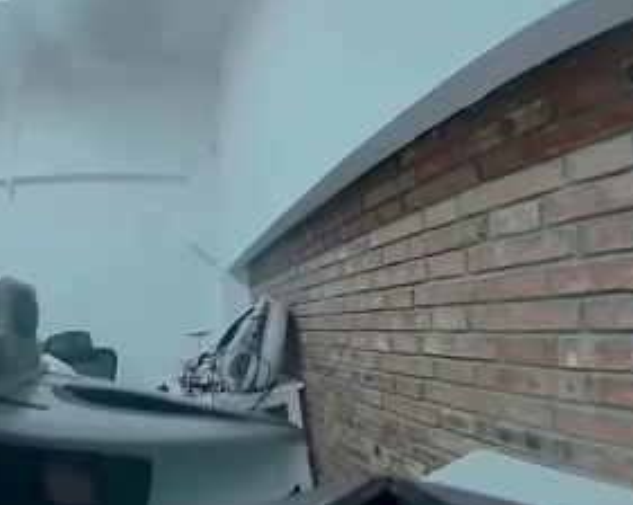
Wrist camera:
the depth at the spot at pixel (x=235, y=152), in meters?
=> Somewhere near 1.929 meters.
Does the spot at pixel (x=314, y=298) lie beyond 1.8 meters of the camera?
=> no
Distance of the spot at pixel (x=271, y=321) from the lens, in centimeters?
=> Around 144.4 centimeters.
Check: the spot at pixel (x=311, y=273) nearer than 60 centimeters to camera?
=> no
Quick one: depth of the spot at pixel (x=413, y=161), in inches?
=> It's about 31.7 inches away.
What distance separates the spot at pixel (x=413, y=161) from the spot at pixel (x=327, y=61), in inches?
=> The distance is about 14.9 inches.
